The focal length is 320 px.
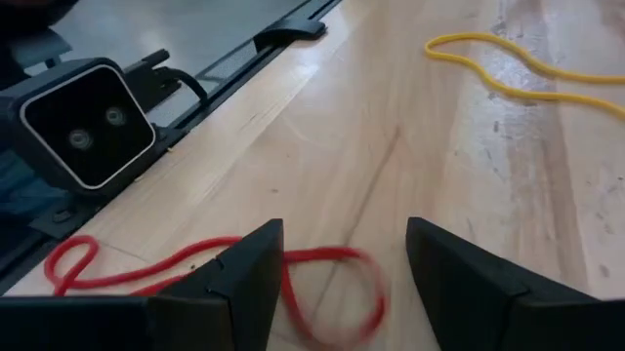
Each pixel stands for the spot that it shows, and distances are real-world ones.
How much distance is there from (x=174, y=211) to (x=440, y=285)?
12.9 centimetres

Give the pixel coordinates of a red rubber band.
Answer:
(187,252)

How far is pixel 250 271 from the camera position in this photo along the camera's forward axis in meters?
0.069

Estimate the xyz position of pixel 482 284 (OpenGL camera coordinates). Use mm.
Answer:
(35, -22, -65)

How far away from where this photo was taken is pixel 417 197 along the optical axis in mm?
144

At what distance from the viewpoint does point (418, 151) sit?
16.3 cm

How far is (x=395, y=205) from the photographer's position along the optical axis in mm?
143

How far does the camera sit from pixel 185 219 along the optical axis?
0.154m

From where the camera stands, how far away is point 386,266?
124 millimetres

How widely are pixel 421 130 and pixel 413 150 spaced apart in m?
0.018

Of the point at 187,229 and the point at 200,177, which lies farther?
the point at 200,177

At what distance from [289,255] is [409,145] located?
3.39 inches

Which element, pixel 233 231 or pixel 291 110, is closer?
pixel 233 231

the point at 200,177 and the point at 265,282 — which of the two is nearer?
the point at 265,282

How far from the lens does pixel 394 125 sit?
180 millimetres

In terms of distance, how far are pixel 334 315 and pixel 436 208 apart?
63mm

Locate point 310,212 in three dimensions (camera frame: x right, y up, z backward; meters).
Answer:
(-0.002, -0.016, -0.148)

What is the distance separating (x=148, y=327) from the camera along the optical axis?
3.6 cm
